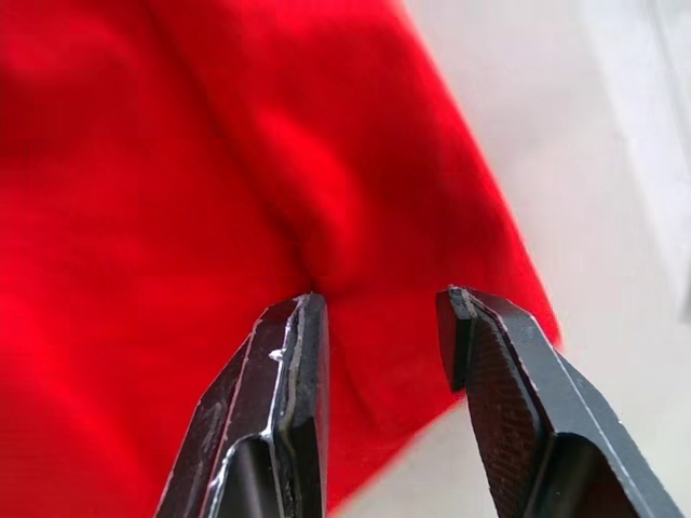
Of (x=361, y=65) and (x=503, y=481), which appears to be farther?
(x=361, y=65)

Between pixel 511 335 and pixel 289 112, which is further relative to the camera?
pixel 289 112

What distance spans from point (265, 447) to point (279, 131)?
0.210 feet

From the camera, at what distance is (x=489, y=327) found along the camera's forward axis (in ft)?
0.244

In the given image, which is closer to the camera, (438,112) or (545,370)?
(545,370)

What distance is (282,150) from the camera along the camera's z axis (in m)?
0.092

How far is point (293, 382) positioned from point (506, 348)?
3.6 centimetres

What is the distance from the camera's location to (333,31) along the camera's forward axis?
93 millimetres

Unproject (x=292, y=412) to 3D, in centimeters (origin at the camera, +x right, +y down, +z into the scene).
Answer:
(-0.8, 2.2, 6.0)

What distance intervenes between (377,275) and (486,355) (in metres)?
0.036

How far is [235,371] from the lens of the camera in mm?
68

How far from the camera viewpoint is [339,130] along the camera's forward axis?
98 mm

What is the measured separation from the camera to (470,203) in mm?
107

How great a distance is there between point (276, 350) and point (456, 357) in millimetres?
37

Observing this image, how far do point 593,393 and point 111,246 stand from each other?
95 mm

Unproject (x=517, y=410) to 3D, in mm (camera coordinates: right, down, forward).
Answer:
(27, 24, 65)

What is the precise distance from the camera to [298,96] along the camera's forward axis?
9.4cm

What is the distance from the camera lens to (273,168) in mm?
93

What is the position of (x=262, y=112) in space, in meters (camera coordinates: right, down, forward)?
(-0.018, -0.031, 0.091)

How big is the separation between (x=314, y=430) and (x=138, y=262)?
5.7 cm

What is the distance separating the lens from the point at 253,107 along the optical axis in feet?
0.296
